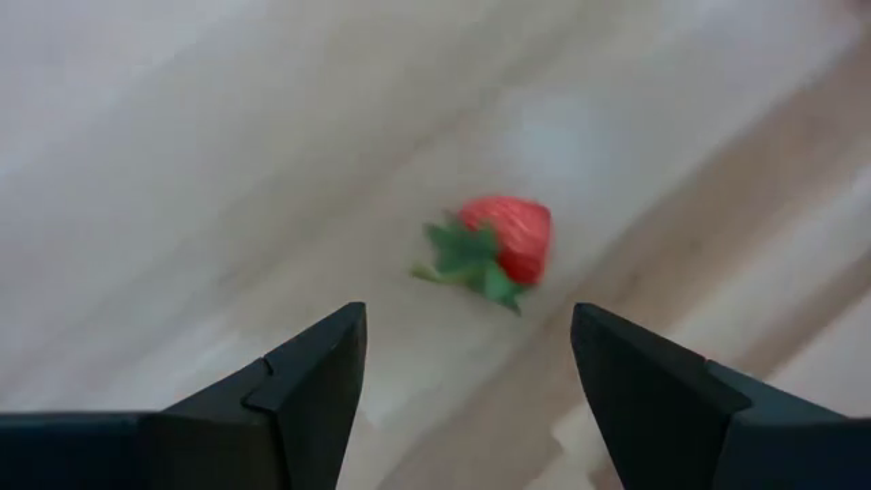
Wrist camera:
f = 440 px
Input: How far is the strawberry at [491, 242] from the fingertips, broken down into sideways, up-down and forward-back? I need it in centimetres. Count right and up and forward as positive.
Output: [+0.8, +0.6, +4.7]
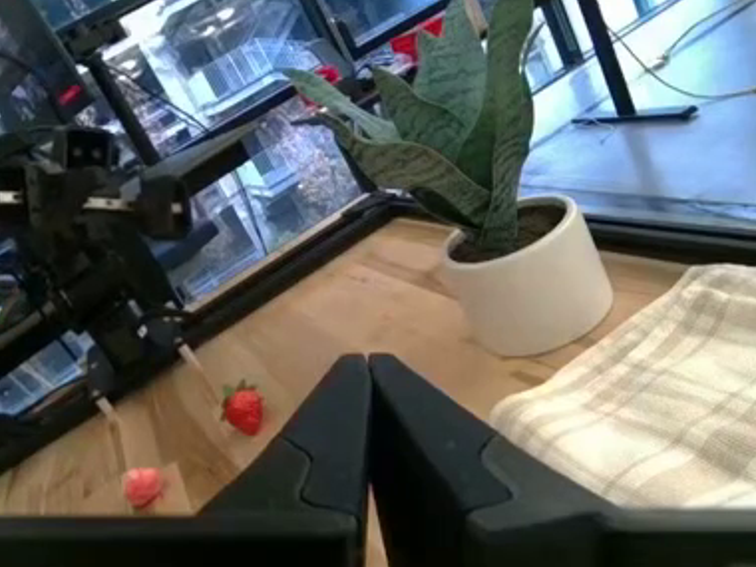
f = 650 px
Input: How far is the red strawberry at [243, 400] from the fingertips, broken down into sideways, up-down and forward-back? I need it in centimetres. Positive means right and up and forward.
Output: [-6.6, -22.4, +35.5]
